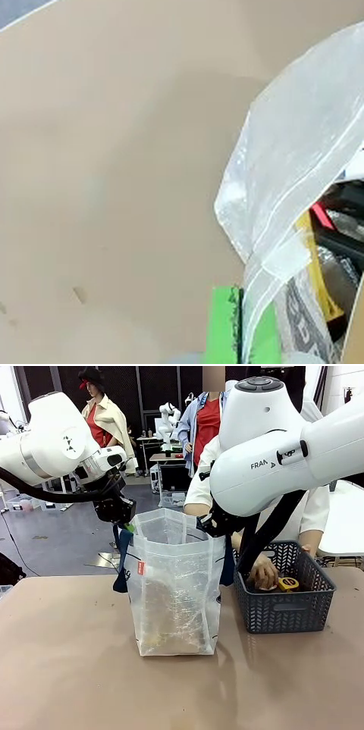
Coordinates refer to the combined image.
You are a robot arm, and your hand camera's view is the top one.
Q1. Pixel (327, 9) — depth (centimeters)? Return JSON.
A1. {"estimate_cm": 40.2}

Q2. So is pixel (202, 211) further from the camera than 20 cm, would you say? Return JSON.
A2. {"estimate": true}

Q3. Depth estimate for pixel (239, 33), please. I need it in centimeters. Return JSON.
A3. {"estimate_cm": 39.9}

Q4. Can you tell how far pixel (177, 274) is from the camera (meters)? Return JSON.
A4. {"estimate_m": 0.402}

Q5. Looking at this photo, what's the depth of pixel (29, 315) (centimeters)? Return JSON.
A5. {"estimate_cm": 39.6}

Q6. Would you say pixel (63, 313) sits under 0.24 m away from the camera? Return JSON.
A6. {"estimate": false}

